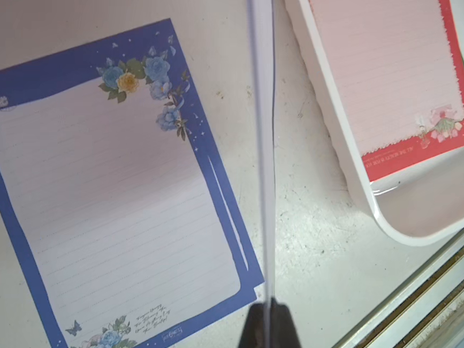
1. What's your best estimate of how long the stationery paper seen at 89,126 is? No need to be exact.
0.26 meters.
